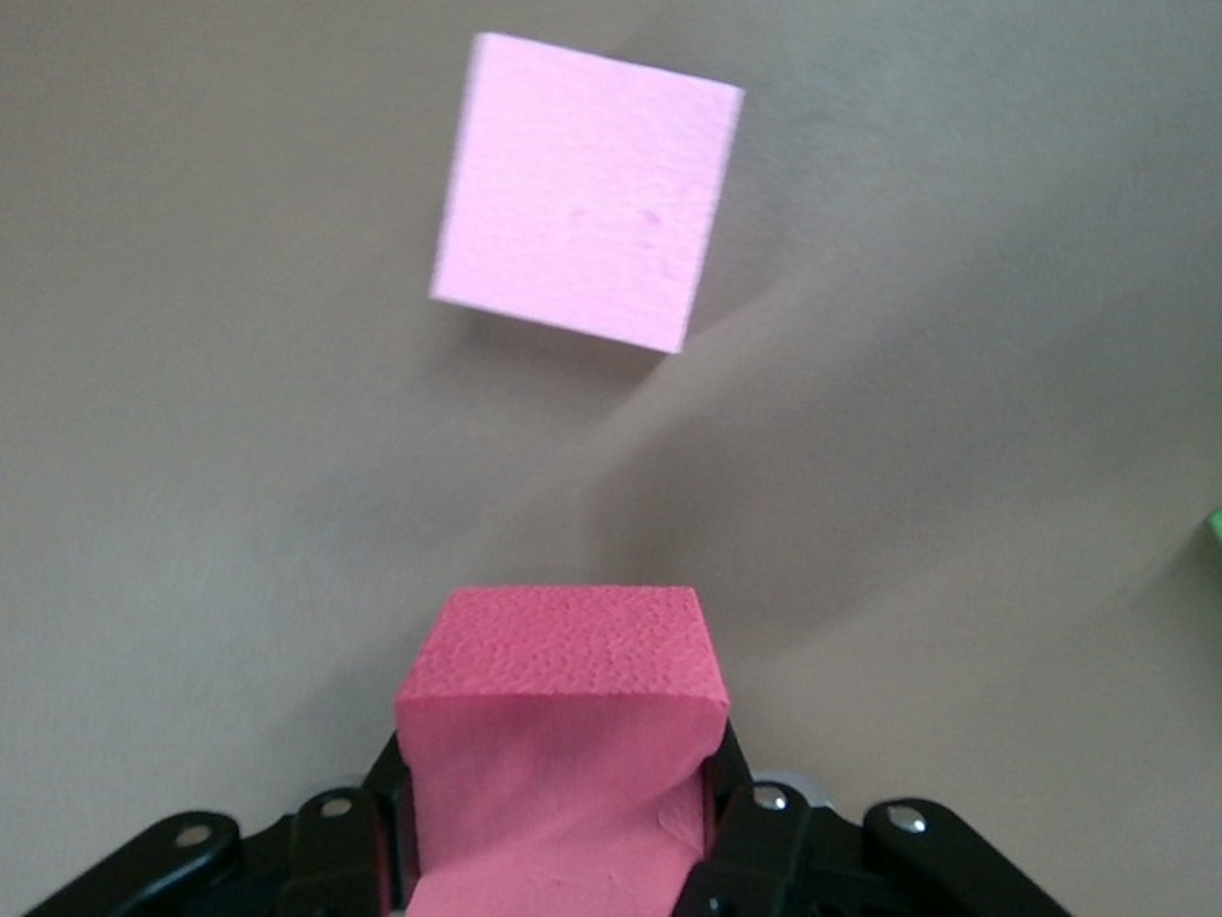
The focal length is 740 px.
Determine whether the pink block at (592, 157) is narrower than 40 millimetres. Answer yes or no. No
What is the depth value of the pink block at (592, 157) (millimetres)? 166 millimetres, roughly.
